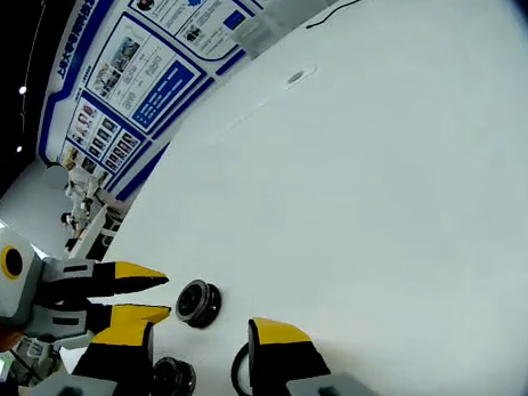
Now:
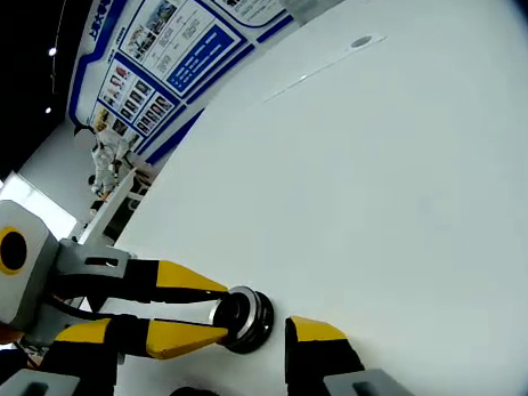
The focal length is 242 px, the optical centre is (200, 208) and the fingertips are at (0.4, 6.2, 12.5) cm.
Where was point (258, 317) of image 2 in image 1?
[207, 300]
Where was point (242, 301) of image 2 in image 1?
[196, 290]
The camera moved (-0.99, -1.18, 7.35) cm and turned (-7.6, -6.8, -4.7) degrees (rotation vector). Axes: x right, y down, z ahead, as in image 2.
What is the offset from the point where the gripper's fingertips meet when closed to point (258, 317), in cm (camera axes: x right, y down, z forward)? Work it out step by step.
In image 1: (207, 300)
Lens distortion: too large to triangulate
Depth by eye ≈ 12.8 cm
Right of the camera ≈ 3.4 cm
Down from the camera ≈ 6.4 cm
Offset = (right, down, depth) - fingertips = (3.4, 6.4, 12.8) - (0.4, 6.2, 12.5) = (3.0, 0.2, 0.3) cm
Between the fingers? maybe
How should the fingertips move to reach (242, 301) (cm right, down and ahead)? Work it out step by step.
In image 1: (196, 290)
Lens distortion: small
Corrected for the turn = (196, 290) rotated by (7.6, 6.8, 4.7) degrees = (219, 256)
Disparity in y = 256 - 301 = -45 px
Pixels from centre = 256 - 208 = 48 px
Depth = (focal length × move down - pixels from centre × move ahead) / disparity = (242 × (-1.18) - 48 × 7.35) / (-45) = (-285.56 - 352.8) / (-45) = -638.36 / (-45) = 14.2 cm
Right of the camera ≈ 2.6 cm
Down from the camera ≈ 5.9 cm
Offset = (right, down, depth) - fingertips = (2.6, 5.9, 14.2) - (0.4, 6.2, 12.5) = (2.2, -0.3, 1.7) cm
Between the fingers? no
